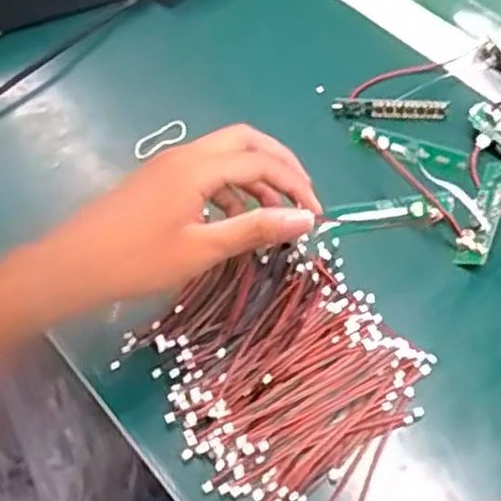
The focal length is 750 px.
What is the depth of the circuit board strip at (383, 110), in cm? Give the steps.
Endpoints: (331, 107), (449, 111)
Real span ≈ 8.6 cm
Apparent span = √((449 - 331)² + (111 - 107)²) = 118 px
Depth = focal length · real span / apparent span = 750 · 8.6 / 118 = 54.7 cm
